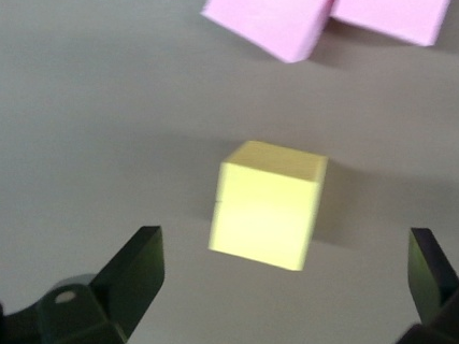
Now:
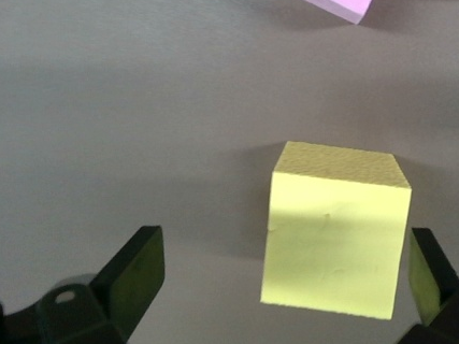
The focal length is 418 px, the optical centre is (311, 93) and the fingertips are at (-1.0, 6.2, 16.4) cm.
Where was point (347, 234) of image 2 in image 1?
[273, 209]
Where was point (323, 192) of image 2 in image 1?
[256, 179]
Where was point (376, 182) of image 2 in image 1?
[296, 176]
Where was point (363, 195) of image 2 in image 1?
[284, 184]
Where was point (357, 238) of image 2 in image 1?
[280, 212]
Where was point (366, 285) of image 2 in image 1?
[284, 245]
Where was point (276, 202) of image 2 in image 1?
[224, 183]
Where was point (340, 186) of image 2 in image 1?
[268, 176]
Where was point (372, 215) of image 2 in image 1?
[289, 198]
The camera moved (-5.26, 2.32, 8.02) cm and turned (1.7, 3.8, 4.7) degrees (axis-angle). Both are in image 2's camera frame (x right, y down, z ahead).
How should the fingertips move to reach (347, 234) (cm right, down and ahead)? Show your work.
In image 1: (273, 209)
Lens distortion: small
Corrected for the turn = (273, 209) rotated by (-1.7, -3.8, -4.7) degrees = (255, 227)
Parallax in x = 255 - 347 = -92 px
Pixels from centre = 255 - 311 = -56 px
Depth = (focal length · move right - pixels from centre · move ahead) / parallax = (418 · (-5.26) - (-56) · 8.02) / (-92) = (-2198.68 - (-449.12)) / (-92) = -1749.56 / (-92) = 19.0 cm
Right of the camera = (x - centre x) · depth / focal length = (347 - 311) · 19.0 / 418 = 1.6 cm
Down from the camera = (y - centre y) · depth / focal length = (234 - 93) · 19.0 / 418 = 6.4 cm
From the fingertips = (right, down, depth) - fingertips = (1.6, 6.4, 19.0) - (-1.0, 6.2, 16.4) = (2.6, 0.2, 2.6) cm
Between the fingers? no
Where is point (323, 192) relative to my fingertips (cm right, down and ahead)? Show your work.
In image 1: (256, 179)
Lens distortion: small
Corrected for the turn = (256, 179) rotated by (-1.7, -3.8, -4.7) degrees = (235, 198)
Parallax in x = 235 - 323 = -88 px
Pixels from centre = 235 - 311 = -76 px
Depth = (focal length · move right - pixels from centre · move ahead) / parallax = (418 · (-5.26) - (-76) · 8.02) / (-88) = (-2198.68 - (-609.52)) / (-88) = -1589.16 / (-88) = 18.1 cm
Right of the camera = (x - centre x) · depth / focal length = (323 - 311) · 18.1 / 418 = 0.5 cm
Down from the camera = (y - centre y) · depth / focal length = (192 - 93) · 18.1 / 418 = 4.3 cm
From the fingertips = (right, down, depth) - fingertips = (0.5, 4.3, 18.1) - (-1.0, 6.2, 16.4) = (1.5, -1.9, 1.7) cm
Between the fingers? no
